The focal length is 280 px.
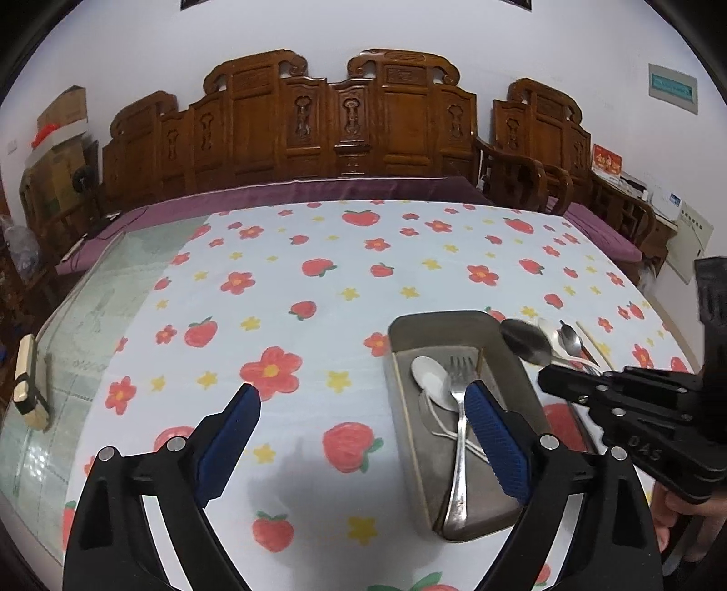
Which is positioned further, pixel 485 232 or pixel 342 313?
pixel 485 232

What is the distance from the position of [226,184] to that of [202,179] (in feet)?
0.465

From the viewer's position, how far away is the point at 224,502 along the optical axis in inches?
6.99

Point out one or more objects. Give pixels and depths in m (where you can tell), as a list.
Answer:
- pale chopstick [406,424]
- white spoon [432,382]: 0.249 m
- metal tray [405,363]
- fork [460,400]
- strawberry-print tablecloth [317,281]: 0.400 m

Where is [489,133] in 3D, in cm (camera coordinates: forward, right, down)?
(110.9, 64.2, -89.3)

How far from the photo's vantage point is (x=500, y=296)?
38.2 cm

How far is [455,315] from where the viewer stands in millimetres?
279

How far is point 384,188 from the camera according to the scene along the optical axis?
1.028m

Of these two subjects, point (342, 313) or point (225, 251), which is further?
point (225, 251)

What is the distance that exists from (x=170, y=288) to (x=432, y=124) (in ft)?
4.052

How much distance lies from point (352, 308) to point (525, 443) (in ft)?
0.986

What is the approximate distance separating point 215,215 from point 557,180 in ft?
3.826

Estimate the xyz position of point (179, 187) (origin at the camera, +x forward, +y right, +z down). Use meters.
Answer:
(1.106, -0.942, -0.624)

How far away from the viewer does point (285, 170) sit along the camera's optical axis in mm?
1129

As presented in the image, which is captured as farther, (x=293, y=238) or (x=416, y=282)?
(x=293, y=238)

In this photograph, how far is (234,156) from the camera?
3.524 feet

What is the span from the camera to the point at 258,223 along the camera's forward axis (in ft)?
1.816

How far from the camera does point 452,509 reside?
0.179 m
